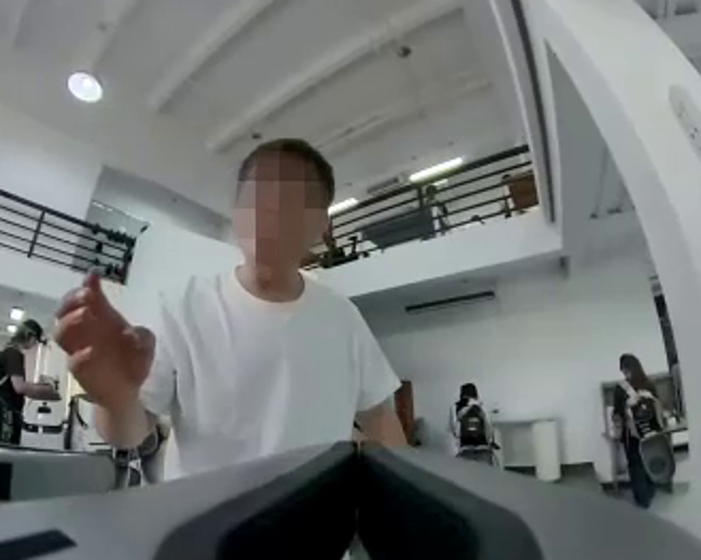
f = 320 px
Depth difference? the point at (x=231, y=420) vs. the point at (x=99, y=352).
24.8 centimetres.
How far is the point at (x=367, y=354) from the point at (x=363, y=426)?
Somewhere around 20.5 centimetres.
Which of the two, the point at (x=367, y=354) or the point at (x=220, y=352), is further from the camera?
The point at (x=367, y=354) is deeper.
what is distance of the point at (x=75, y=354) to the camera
Maybe 27.9 centimetres.
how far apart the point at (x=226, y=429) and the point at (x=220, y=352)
Around 14.1 centimetres.
